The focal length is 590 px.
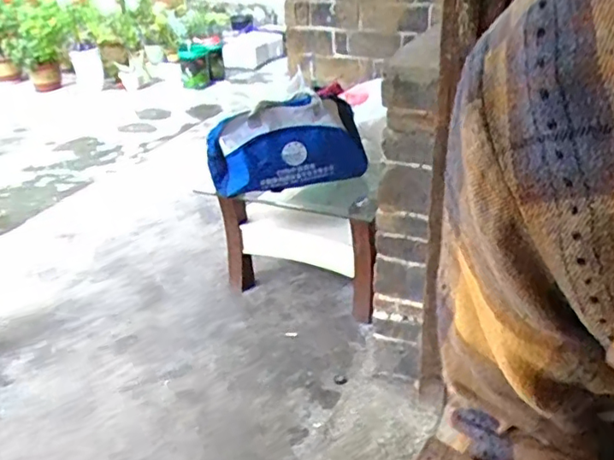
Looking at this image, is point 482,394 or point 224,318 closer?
point 482,394

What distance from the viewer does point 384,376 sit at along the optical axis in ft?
5.558

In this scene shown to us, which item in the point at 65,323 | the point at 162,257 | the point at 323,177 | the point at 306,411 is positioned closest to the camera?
the point at 306,411

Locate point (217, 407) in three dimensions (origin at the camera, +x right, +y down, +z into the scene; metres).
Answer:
(-0.272, 0.540, 1.782)

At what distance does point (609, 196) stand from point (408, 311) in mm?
1414

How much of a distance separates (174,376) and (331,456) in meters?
0.677

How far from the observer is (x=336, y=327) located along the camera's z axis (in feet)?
6.853

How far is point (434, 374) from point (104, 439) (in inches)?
38.46

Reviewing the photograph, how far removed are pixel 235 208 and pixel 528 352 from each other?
199.9 centimetres

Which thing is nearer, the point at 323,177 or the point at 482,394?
the point at 482,394

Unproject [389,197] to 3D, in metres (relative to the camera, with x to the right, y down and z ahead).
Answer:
(0.199, -0.077, 1.409)

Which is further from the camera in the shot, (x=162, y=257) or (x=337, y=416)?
(x=162, y=257)

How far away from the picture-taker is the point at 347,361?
1913 millimetres

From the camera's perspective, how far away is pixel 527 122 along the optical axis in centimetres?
18.2

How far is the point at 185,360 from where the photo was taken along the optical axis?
2.006 meters

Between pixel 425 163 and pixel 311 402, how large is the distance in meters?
0.848

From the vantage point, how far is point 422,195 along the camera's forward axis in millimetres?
1385

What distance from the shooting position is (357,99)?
2.201 metres

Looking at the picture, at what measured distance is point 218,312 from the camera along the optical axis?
2.258m

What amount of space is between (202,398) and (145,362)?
1.018ft

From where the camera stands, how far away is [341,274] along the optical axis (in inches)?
97.23

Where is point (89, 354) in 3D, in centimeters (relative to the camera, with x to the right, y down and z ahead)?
(-78.3, 44.8, 210.6)

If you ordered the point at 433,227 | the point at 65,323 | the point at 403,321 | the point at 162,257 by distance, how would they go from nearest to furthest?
the point at 433,227, the point at 403,321, the point at 65,323, the point at 162,257
